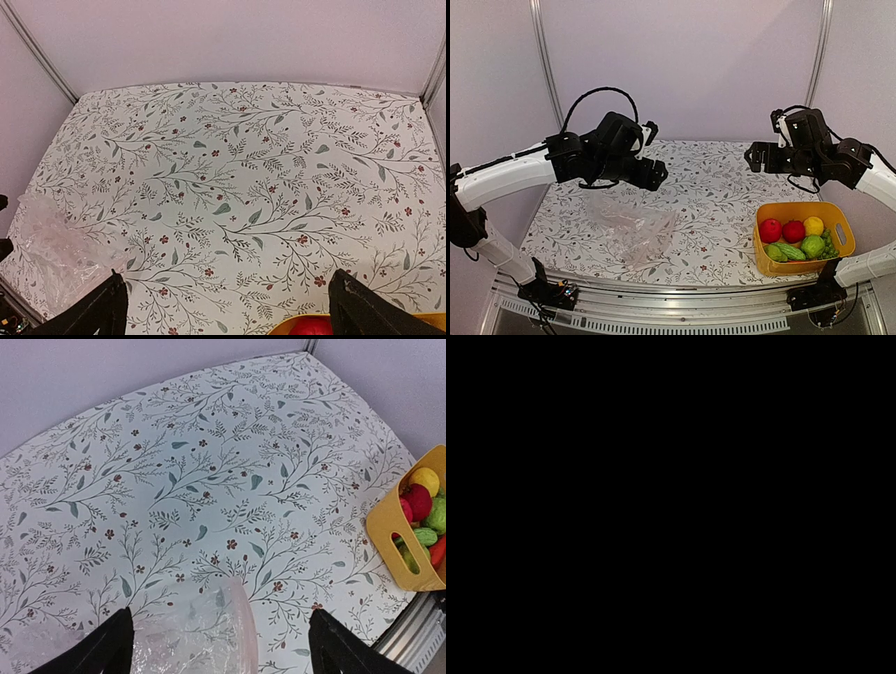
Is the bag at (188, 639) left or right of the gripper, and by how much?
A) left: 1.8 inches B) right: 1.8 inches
A

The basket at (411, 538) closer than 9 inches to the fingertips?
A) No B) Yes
A

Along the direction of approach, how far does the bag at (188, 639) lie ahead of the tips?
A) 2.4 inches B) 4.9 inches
B

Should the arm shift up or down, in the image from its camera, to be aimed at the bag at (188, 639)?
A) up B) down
B

